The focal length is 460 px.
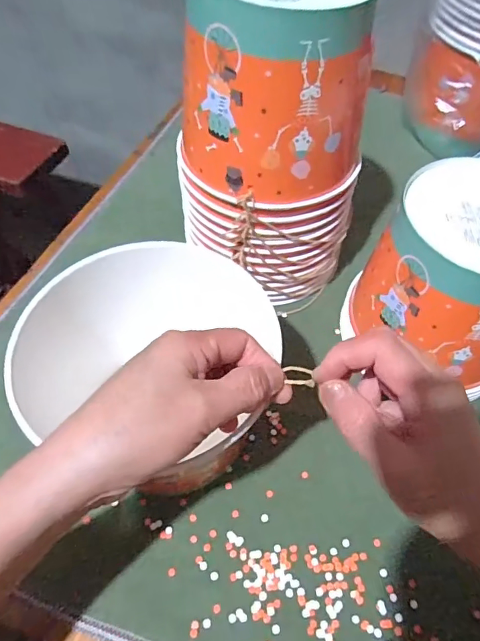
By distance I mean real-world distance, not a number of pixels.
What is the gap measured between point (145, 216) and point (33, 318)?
29.8cm

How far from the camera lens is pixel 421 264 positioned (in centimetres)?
32.1

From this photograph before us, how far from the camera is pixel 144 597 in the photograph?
0.328 metres

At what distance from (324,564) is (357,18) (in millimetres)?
380

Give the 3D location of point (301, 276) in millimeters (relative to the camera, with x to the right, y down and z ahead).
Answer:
(61, -43, 444)

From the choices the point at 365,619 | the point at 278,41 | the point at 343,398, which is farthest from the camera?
the point at 365,619

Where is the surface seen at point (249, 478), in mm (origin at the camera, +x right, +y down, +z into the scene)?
(9, 131, 376)

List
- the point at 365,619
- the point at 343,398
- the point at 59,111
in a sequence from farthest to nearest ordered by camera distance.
the point at 59,111 > the point at 365,619 > the point at 343,398

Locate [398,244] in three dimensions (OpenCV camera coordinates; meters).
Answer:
(0.120, -0.057, 0.338)

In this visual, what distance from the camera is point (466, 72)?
0.539 m

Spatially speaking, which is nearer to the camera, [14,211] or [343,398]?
[343,398]

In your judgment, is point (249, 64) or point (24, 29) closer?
point (249, 64)

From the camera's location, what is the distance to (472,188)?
0.353 meters

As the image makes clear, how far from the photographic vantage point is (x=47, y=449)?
0.204 metres

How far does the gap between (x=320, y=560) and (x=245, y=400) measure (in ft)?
0.614

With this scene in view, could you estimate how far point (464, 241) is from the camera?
32.3 centimetres

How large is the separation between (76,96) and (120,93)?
11.8 centimetres

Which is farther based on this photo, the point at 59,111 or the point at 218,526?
the point at 59,111

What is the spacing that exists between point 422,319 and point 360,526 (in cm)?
16.9

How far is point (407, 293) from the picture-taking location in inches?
13.47

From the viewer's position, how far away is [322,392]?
0.246m

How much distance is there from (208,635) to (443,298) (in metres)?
0.288

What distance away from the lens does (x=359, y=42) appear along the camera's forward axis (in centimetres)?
30.6
